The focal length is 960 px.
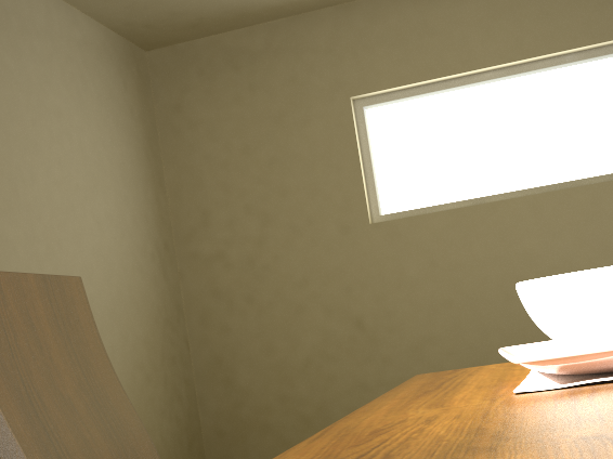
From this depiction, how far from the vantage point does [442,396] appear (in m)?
1.06

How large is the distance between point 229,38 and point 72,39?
1310 millimetres

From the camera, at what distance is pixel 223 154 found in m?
6.58

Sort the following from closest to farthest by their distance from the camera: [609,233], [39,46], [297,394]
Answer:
1. [39,46]
2. [609,233]
3. [297,394]

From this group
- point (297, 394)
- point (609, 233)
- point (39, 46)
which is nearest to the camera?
point (39, 46)

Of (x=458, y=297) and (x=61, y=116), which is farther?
(x=458, y=297)

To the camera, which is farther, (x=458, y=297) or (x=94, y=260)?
(x=458, y=297)

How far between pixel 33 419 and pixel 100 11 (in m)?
5.09

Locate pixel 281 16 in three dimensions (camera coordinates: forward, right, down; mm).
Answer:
(6503, -172, -1409)

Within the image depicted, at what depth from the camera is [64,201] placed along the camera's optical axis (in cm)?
516

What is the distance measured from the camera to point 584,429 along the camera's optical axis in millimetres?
644

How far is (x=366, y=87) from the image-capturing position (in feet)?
20.9

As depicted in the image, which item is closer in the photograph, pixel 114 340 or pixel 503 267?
pixel 114 340

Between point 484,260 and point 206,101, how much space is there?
217cm

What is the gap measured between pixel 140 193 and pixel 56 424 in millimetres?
5125

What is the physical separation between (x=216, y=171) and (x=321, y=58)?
103cm

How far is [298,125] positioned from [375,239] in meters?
0.93

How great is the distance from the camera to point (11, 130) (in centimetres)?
476

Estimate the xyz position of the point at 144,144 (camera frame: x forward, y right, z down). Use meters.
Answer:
(6.42, -1.08, -0.56)

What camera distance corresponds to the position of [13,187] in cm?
467

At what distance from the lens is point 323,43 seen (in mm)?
6459

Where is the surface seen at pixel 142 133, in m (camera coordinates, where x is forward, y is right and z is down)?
(6.42, -1.09, -0.64)

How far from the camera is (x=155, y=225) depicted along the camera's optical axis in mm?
6348
